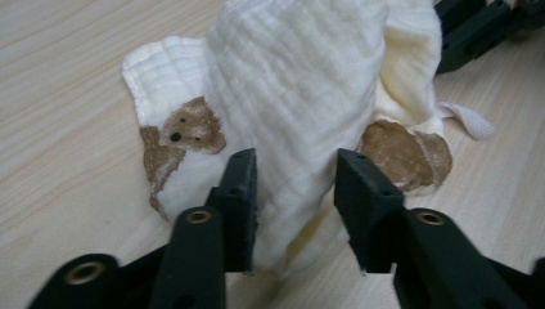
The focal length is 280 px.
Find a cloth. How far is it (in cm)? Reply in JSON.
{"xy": [305, 71], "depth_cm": 11.0}
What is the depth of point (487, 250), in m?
0.12
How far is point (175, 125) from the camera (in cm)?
12.4
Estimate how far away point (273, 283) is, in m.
0.11
